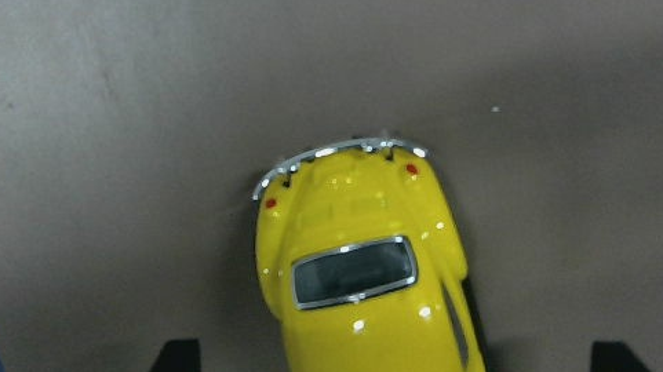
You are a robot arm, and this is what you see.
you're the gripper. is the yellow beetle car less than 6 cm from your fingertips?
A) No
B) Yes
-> B)
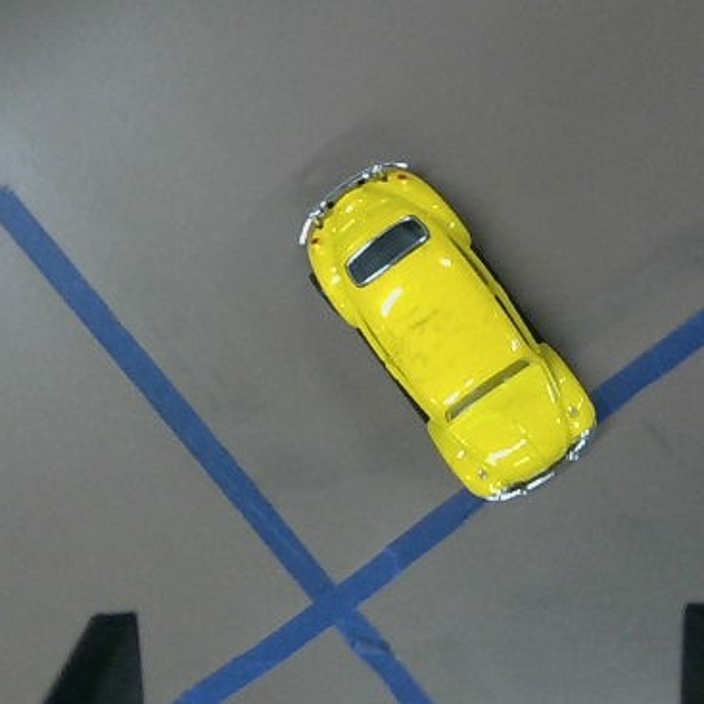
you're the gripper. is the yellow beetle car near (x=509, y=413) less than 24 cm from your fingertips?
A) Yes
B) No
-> A)
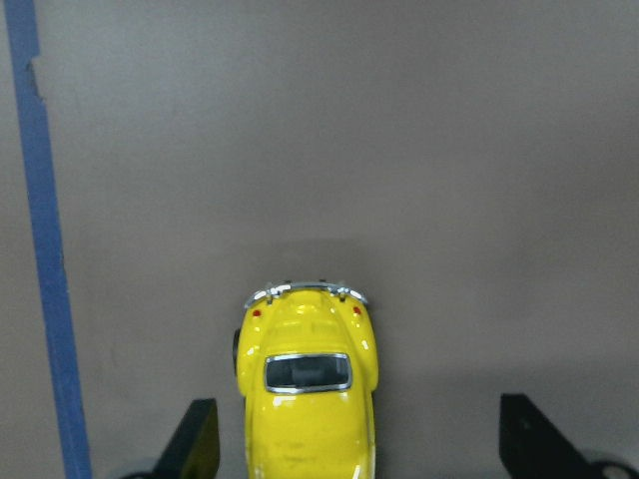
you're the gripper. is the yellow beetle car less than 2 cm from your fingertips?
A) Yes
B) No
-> B)
